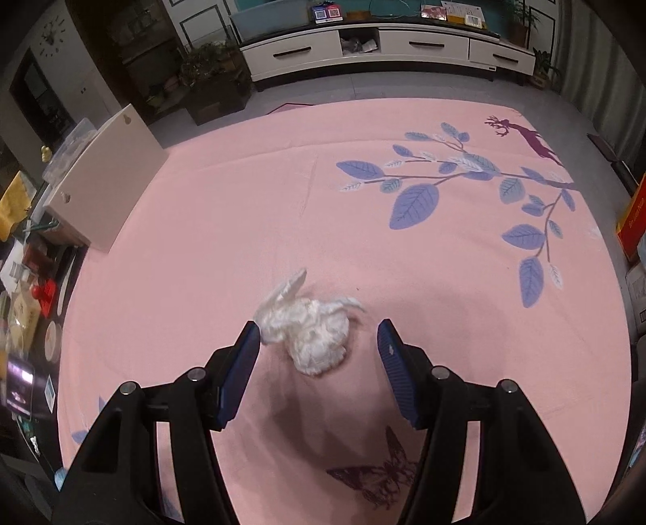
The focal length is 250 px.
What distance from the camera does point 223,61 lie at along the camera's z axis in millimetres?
1155

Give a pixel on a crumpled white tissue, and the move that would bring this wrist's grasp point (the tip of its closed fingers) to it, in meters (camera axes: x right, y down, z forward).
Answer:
[313,329], offset (-0.005, -0.002, -0.003)

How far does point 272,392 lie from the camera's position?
13.8 cm

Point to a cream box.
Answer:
(107,182)

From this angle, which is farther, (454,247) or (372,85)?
(372,85)

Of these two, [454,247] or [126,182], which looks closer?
[454,247]

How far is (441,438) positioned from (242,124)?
378 mm

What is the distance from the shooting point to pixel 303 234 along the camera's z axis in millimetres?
189

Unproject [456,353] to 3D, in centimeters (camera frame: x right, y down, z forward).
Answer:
(8.2, 5.5, 12.7)

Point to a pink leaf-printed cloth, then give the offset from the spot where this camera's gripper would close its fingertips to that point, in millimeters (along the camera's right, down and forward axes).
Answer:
(283, 210), offset (-33, -80, 76)

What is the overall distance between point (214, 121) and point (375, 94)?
979 mm

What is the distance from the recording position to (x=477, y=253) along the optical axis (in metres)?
0.153

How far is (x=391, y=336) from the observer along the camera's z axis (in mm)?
100

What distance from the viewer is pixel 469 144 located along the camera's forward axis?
0.206m

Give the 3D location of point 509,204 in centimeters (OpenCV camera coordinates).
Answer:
(16.4, -5.1, 16.6)

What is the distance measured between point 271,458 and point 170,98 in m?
3.069

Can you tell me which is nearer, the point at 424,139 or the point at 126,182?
the point at 424,139

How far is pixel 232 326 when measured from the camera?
164 millimetres

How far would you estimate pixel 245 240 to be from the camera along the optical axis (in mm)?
198
